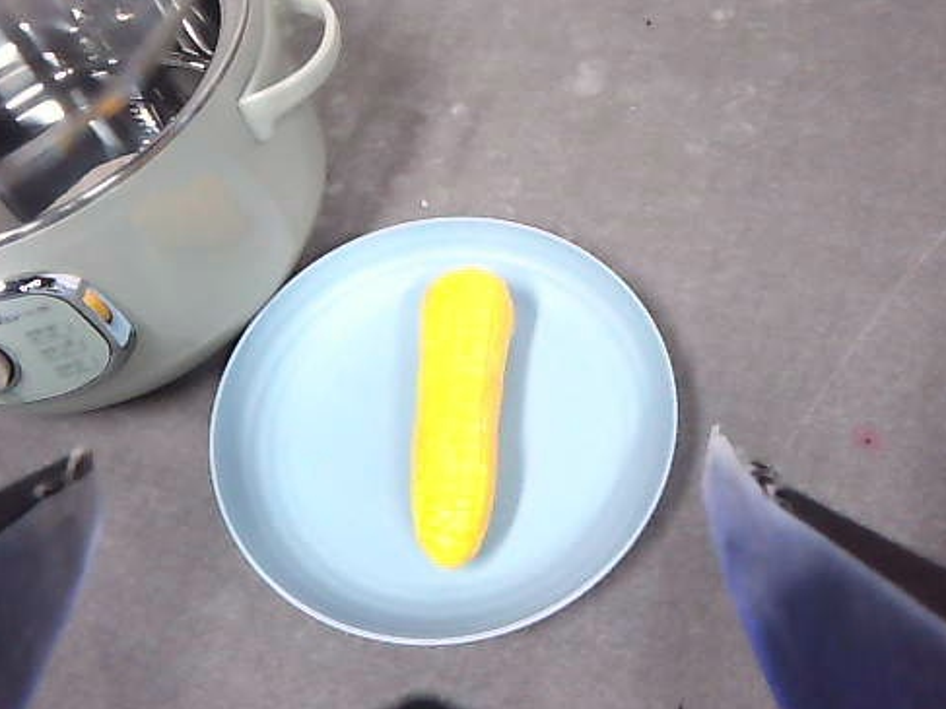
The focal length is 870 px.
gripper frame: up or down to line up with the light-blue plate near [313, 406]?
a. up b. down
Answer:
b.
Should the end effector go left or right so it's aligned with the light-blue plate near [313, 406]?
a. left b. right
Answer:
a.
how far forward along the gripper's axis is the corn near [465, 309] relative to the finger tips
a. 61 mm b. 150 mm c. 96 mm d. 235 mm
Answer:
d.
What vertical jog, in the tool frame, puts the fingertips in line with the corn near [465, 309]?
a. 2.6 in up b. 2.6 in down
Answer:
b.
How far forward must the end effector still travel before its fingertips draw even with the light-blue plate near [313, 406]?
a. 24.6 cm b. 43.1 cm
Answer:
a.
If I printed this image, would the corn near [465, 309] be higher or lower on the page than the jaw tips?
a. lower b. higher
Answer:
b.
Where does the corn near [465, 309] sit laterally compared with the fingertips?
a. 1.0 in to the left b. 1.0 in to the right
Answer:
b.
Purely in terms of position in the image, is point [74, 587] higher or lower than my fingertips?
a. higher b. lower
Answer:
b.
